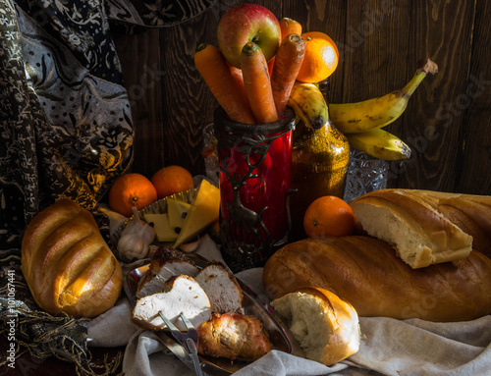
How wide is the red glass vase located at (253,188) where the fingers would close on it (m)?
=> Roughly 0.097 meters.
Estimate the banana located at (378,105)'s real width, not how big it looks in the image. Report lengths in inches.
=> It measures about 1.7 inches.
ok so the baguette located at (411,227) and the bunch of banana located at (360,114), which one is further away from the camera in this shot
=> The bunch of banana is deeper.
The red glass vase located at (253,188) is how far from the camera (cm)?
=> The depth is 103.1 centimeters.
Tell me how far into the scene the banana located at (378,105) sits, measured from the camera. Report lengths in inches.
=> Approximately 43.7 inches.
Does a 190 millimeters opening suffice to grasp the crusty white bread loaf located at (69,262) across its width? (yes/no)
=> yes
